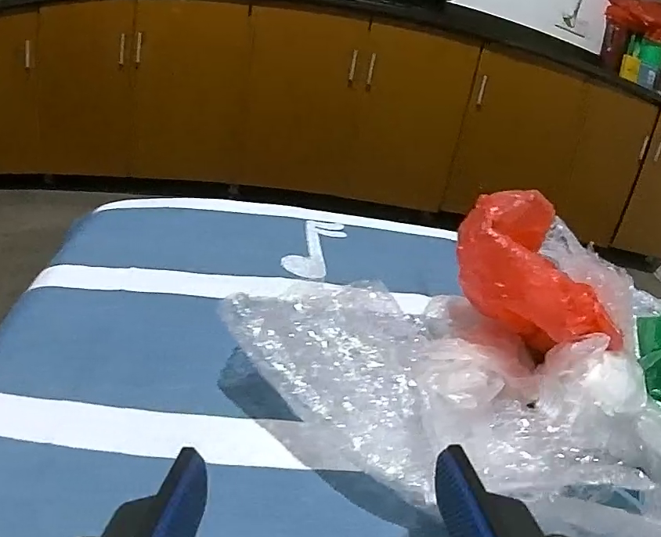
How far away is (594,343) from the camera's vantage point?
0.224m

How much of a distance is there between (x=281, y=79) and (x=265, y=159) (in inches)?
11.40

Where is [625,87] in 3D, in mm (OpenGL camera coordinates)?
(1109, 735, -1497)

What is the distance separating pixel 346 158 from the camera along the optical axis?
165.0 cm

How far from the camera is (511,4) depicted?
1.841 metres

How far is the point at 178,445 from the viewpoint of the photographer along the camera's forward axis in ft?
0.664

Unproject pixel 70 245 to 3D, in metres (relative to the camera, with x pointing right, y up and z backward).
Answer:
(-0.207, 0.025, -0.345)

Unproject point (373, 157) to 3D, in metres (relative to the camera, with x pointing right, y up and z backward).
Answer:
(0.150, 0.389, -1.650)

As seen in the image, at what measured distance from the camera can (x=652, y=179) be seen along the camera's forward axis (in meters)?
1.672

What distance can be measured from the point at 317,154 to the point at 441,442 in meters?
1.530

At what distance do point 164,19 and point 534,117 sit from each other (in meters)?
1.299

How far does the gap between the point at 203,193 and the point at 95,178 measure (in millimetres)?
446

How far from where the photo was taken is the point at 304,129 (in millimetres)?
1590

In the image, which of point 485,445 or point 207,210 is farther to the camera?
point 207,210

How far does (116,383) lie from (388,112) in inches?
58.95

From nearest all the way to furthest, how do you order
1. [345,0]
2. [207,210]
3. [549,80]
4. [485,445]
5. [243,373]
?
[485,445] → [243,373] → [207,210] → [345,0] → [549,80]

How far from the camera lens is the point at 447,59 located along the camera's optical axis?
1.477m

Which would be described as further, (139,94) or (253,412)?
(139,94)

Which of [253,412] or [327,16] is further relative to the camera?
[327,16]

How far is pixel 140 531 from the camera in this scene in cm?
7.4

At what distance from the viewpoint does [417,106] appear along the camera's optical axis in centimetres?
156.0

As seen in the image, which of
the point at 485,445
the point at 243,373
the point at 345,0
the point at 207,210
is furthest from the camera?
the point at 345,0

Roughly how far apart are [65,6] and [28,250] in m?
0.849
